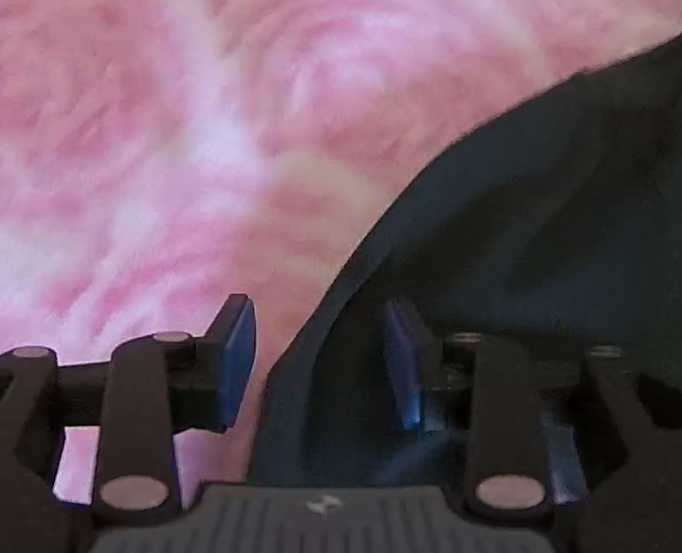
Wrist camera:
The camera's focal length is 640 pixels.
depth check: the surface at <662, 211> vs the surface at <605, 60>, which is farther The surface at <605, 60>
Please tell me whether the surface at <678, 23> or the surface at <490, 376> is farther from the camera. The surface at <678, 23>
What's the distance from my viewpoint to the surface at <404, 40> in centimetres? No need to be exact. Approx. 23 centimetres
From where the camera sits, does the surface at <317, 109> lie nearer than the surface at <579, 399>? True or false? False
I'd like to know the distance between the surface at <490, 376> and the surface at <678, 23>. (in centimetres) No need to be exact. Approx. 23 centimetres
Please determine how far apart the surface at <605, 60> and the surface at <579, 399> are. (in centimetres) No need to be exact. Approx. 19 centimetres
